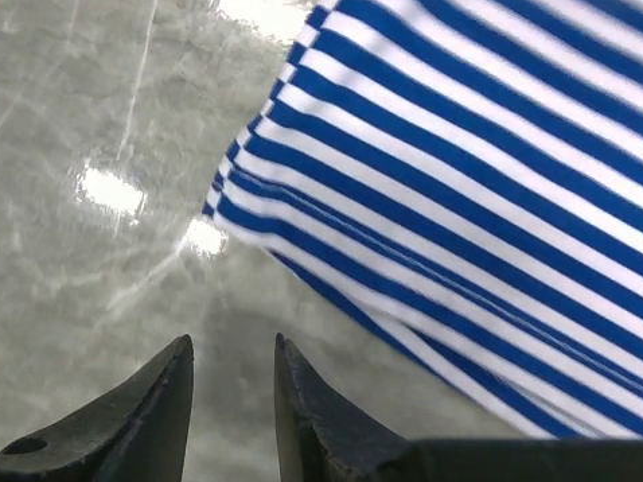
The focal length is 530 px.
Am I to the right of the striped cloth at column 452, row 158, meaning I should slide left? Answer yes or no.

No

